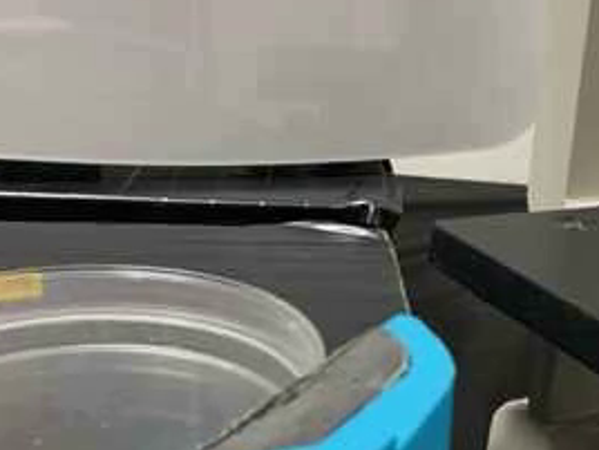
> Camera distance of the spot at x=352, y=25 in cm? Tell me briefly.
38.1 centimeters, roughly.
> Can you tell how far the spot at x=314, y=27 is from the camera in cm? Tell me briefly.
I'd estimate 38.0 centimeters.
> Distance, the spot at x=352, y=25 to the spot at x=16, y=21 in cm? Tell me briefly.
roughly 12.3 centimeters
